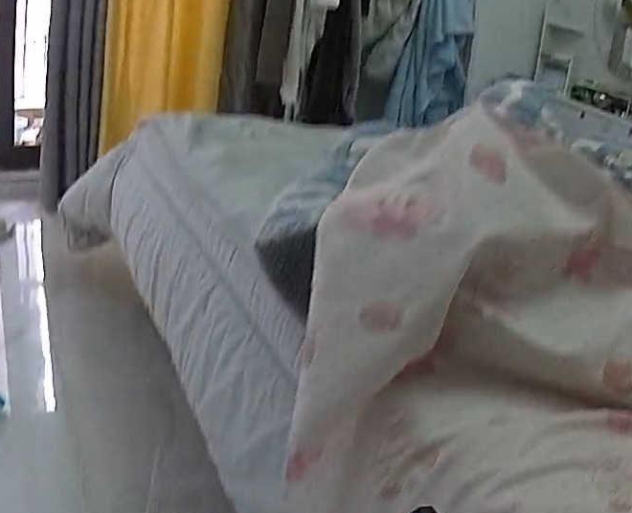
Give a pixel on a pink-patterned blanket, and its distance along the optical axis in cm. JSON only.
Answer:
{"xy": [573, 406], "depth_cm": 39.4}

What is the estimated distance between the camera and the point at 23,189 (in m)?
1.878

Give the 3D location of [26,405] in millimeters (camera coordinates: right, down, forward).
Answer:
(-498, 252, 908)

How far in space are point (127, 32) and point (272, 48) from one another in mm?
467

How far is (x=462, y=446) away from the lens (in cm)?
35.7

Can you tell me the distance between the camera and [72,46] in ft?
5.336

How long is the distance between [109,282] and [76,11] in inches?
34.43

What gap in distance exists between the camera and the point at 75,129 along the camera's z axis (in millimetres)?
1726

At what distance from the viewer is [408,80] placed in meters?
2.157

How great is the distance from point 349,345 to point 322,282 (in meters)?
0.049

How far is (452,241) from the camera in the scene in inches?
14.95

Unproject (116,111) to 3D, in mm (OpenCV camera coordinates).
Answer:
(-615, -480, 1776)

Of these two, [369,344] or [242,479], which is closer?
[369,344]

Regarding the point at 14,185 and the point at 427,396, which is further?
the point at 14,185

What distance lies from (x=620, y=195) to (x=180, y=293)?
55.0 cm

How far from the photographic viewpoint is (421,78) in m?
2.127

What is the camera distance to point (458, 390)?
1.332 feet

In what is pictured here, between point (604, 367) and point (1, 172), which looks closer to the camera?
point (604, 367)
